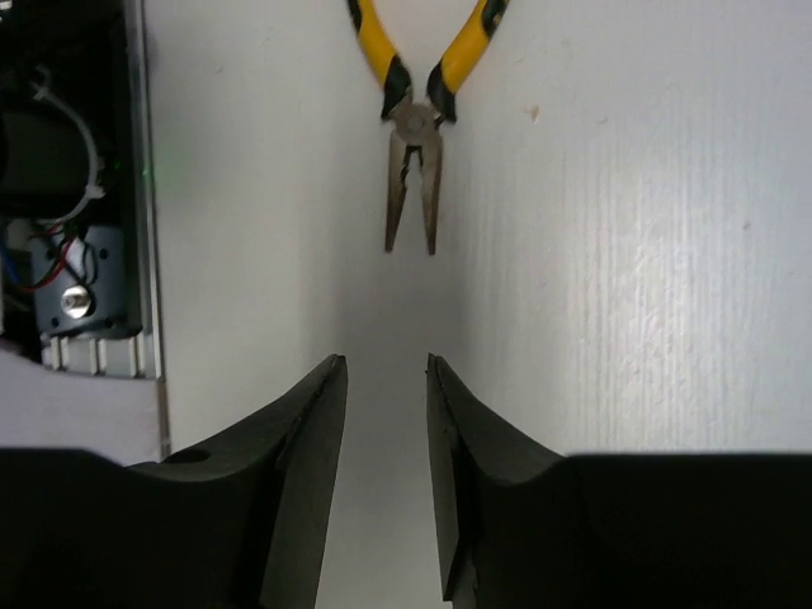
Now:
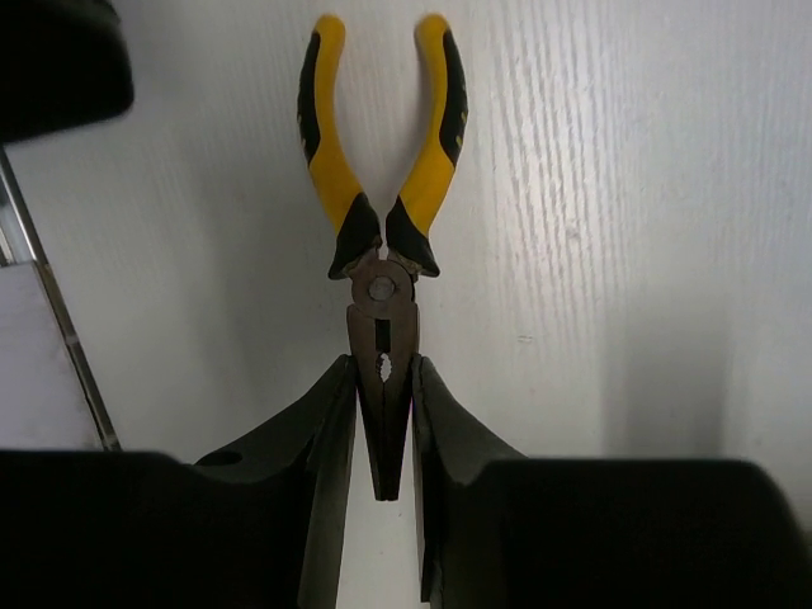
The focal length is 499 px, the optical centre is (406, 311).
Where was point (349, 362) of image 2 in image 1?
on the gripper
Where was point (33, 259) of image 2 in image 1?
[157, 377]
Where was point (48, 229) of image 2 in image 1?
[173, 360]
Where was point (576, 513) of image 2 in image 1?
on the gripper
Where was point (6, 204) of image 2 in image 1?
[152, 338]
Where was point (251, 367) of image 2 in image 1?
hidden
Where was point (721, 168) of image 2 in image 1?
[707, 426]
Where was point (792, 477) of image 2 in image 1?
out of view
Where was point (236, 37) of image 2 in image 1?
[331, 258]
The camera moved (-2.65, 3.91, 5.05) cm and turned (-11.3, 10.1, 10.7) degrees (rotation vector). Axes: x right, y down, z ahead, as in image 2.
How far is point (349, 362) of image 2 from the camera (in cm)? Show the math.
Match in image 1: it moves with the camera, so can't triangulate
Estimated depth ≈ 13.5 cm
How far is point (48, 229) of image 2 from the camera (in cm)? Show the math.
Match in image 1: (173, 360)
Lens distortion: small
With the camera's turn undone = (173, 360) rotated by (11.3, -10.1, -10.7) degrees = (64, 317)
Disparity in y = 317 − 229 = 88 px
Pixels from centre = 317 − 311 = 6 px
Depth = (focal length × move down − pixels from centre × move ahead) / disparity = (499 × 3.91 − 6 × 5.05) / 88 = (1951.09 − 30.3) / 88 = 1920.79 / 88 = 21.8 cm
